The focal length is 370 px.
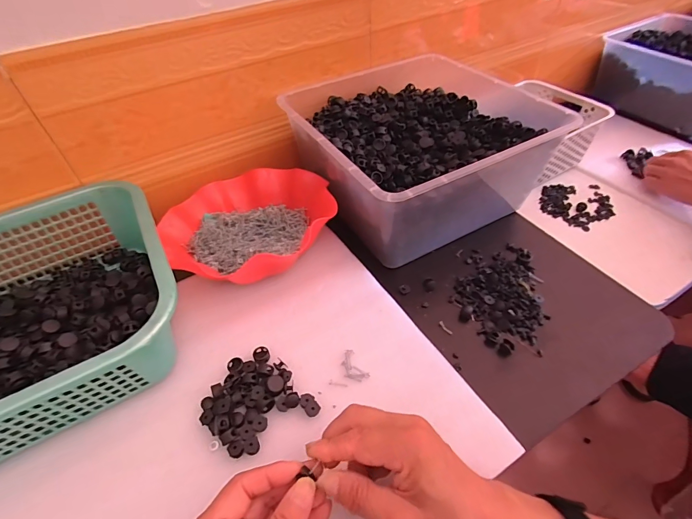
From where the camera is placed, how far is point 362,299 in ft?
1.445

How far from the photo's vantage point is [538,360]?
391 millimetres

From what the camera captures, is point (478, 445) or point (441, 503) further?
point (478, 445)

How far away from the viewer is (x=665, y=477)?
0.958 m

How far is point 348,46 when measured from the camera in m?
0.568

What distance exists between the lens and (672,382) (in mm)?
720

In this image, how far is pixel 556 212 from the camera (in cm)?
70.9

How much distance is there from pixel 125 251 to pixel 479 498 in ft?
1.688

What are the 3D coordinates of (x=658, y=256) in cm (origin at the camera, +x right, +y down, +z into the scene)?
(53.0, -0.6, 62.7)

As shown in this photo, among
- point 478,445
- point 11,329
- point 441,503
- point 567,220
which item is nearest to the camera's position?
point 441,503

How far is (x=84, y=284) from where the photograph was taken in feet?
1.534

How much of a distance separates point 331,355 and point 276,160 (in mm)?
359

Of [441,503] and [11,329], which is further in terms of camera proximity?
[11,329]

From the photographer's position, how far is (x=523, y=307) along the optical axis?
0.433m

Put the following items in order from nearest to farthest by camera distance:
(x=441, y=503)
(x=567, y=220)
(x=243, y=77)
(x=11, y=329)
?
(x=441, y=503) → (x=11, y=329) → (x=243, y=77) → (x=567, y=220)

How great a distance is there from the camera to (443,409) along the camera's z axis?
0.356 metres

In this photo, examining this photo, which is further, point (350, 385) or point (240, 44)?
point (240, 44)

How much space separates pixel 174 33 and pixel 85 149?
0.182 meters

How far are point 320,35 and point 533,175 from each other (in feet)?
1.169

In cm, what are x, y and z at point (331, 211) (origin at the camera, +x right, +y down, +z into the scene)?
(-1.8, -5.8, 45.3)

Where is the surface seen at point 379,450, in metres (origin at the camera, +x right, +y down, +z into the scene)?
(0.023, 0.130, 0.252)

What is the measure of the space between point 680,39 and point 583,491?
1.276 meters

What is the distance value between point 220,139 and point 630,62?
3.226 ft
